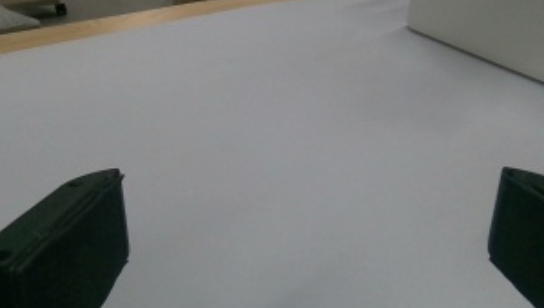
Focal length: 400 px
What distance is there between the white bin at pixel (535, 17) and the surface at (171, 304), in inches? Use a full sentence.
The segment joining the white bin at pixel (535, 17) and the surface at (171, 304) has a length of 15.1 inches.
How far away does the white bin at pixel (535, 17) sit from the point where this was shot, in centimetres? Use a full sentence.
The white bin at pixel (535, 17) appears at a camera distance of 35.3 centimetres.
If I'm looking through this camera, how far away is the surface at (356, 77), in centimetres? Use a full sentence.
The z-distance from the camera to the surface at (356, 77) is 35.4 centimetres.
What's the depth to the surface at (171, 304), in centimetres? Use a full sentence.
The z-distance from the camera to the surface at (171, 304) is 16.8 centimetres.
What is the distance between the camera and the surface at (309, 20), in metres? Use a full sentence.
Measured from the camera, the surface at (309, 20) is 0.456 metres away.
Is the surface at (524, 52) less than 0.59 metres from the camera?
Yes.
